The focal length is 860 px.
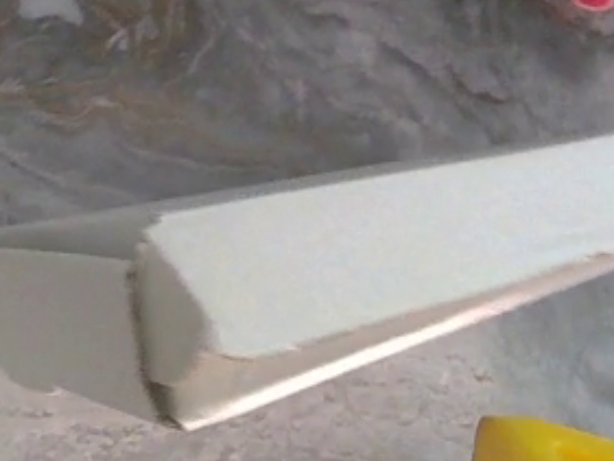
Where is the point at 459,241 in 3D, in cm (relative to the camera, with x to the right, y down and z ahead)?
(2.8, 0.2, 16.5)

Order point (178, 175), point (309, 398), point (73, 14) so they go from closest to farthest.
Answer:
1. point (73, 14)
2. point (178, 175)
3. point (309, 398)

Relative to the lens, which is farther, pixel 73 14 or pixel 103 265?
pixel 73 14

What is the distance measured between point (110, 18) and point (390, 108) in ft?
0.428

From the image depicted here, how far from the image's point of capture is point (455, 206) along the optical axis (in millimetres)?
170

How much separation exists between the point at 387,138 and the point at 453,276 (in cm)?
20.3

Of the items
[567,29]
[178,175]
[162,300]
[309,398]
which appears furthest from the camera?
[567,29]

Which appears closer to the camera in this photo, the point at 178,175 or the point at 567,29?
the point at 178,175

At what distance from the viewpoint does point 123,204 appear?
0.276 meters

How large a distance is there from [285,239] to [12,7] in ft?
0.522

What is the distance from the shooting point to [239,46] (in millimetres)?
310

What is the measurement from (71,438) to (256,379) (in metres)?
0.149

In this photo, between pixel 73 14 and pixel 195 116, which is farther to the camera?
pixel 195 116

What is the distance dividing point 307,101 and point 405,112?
0.054 m

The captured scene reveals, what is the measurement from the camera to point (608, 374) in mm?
441

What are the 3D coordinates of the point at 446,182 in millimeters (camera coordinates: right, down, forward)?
(27, -10, 173)

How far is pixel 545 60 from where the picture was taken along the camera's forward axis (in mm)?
431

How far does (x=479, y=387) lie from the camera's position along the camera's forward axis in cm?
38.1

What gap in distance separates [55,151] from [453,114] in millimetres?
189

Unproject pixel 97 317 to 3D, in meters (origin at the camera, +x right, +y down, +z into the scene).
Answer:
(-0.035, 0.015, 0.144)

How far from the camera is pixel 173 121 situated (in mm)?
290

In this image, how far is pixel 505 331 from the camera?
395mm

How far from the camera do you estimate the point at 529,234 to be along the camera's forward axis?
18.0 cm
